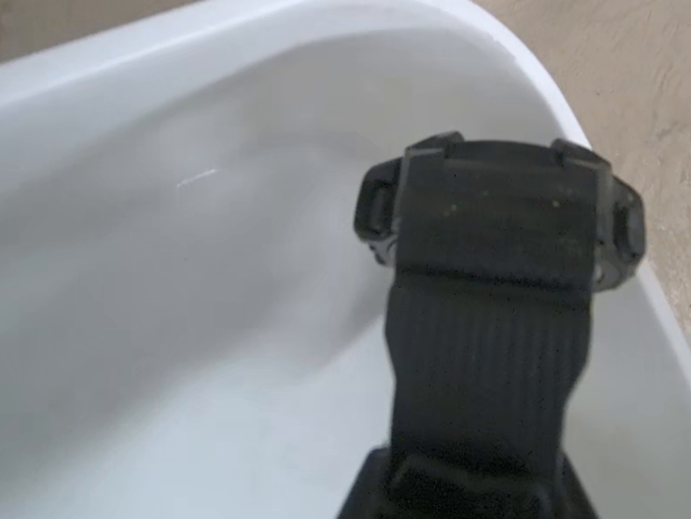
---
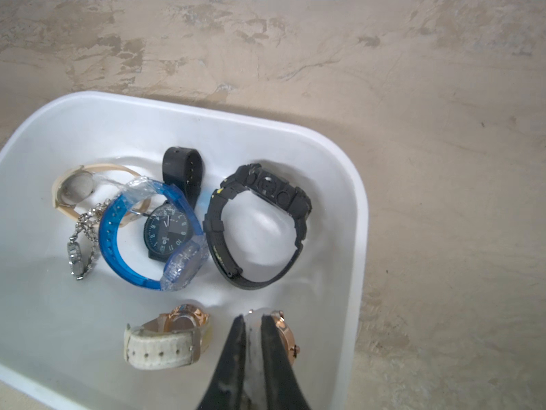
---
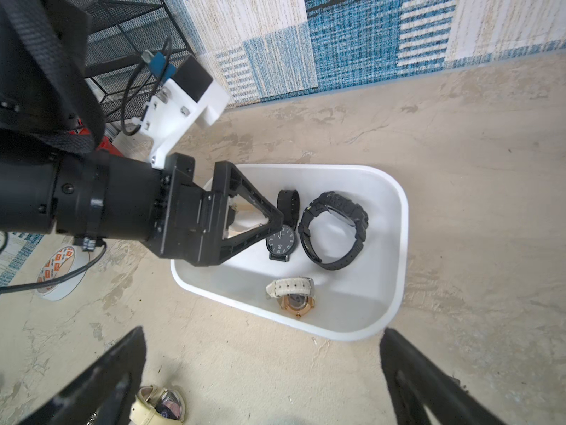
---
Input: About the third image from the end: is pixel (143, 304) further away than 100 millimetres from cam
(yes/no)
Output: yes
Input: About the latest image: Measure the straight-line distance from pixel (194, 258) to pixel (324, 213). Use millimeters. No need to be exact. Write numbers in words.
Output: two hundred three millimetres
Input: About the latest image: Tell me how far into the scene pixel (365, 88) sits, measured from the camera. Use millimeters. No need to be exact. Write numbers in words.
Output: four hundred forty-one millimetres
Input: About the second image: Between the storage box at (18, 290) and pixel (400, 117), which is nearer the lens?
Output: the storage box at (18, 290)
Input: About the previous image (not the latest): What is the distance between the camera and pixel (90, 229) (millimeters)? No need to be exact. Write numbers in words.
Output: one hundred seventy-eight millimetres
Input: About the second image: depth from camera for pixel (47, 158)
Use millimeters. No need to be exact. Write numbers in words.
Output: one hundred sixty-nine millimetres
